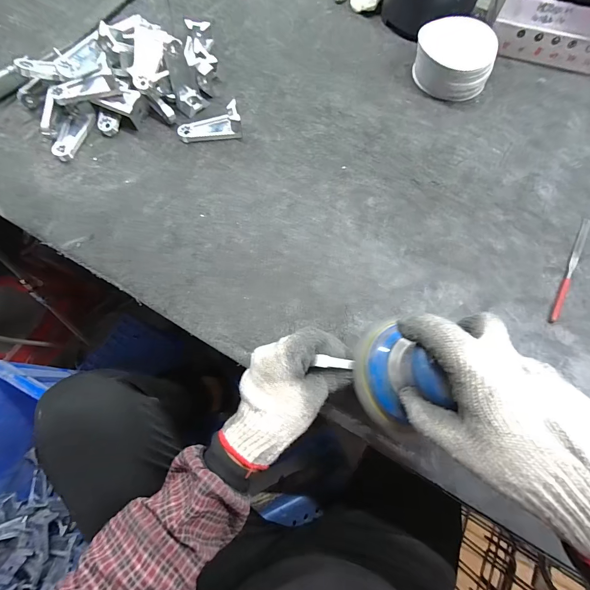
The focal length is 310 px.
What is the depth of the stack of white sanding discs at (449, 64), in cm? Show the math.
Edges: (414, 58), (496, 58)
Physical size ≈ 13.1 cm
Size in pixels = 496 − 414 = 82 px
Distance from the camera = focal length × physical size ÷ size in pixels = 310 × 13.1 ÷ 82 = 49.5 cm
